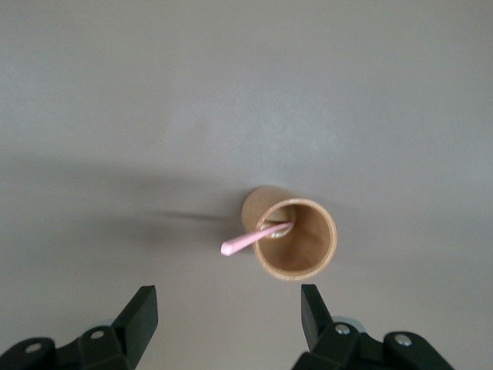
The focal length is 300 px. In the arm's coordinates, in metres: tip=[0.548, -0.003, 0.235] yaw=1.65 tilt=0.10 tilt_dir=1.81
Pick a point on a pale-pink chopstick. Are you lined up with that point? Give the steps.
Pale-pink chopstick: pixel (229, 247)
Going straight down, the gripper lands at: (222, 214)
Gap right in the picture ~ 0.003 m
Gap up in the picture ~ 0.012 m, after correcting for the viewing angle (in raw pixels, the point is below the landing spot)
Picture right, in the arm's axes = (cos(yaw), sin(yaw)) = (cos(1.65), sin(1.65)) = (-0.079, 0.997)
Picture up, in the arm's axes = (-sin(yaw), cos(yaw)) = (-0.997, -0.079)
Move = gap right * picture right + gap up * picture up = 0.003 * (-0.079, 0.997) + 0.012 * (-0.997, -0.079) = (-0.012, 0.002) m
Goal = tip + move = (0.548, -0.003) + (-0.012, 0.002) = (0.536, -0.001) m
Length of the move = sqrt((-0.012)**2 + 0.002**2) = 0.012 m
Lined up (within 0.02 m)? 0.012 < 0.02, so yes
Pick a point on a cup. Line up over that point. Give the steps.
Cup: pixel (296, 252)
Going straight down, the gripper lands at: (222, 214)
Gap right in the picture ~ 0.083 m
Gap up in the picture ~ -0.035 m
Picture right, in the arm's axes = (cos(yaw), sin(yaw)) = (cos(1.65), sin(1.65)) = (-0.079, 0.997)
Picture up, in the arm's axes = (-sin(yaw), cos(yaw)) = (-0.997, -0.079)
Move = gap right * picture right + gap up * picture up = 0.083 * (-0.079, 0.997) + (-0.035) * (-0.997, -0.079) = (0.028, 0.086) m
Goal = tip + move = (0.548, -0.003) + (0.028, 0.086) = (0.576, 0.083) m
Length of the move = sqrt(0.028**2 + 0.086**2) = 0.090 m
Lined up before moving (within 0.02 m)? 0.090 >= 0.02, so no
